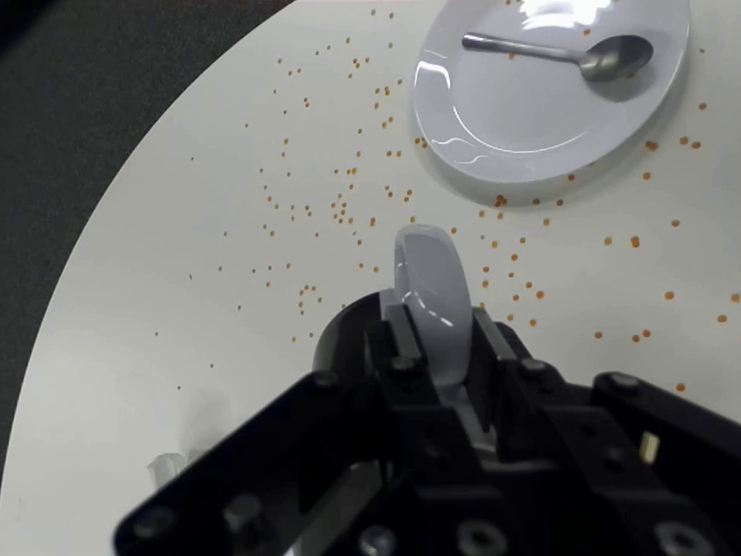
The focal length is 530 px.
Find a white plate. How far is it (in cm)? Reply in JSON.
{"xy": [520, 124], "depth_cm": 39.2}
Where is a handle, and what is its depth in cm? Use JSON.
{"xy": [475, 41], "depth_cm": 42.1}
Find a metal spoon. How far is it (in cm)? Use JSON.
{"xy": [620, 55], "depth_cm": 34.6}
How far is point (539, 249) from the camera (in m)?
0.38
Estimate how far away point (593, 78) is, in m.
0.36
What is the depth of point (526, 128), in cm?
38.9
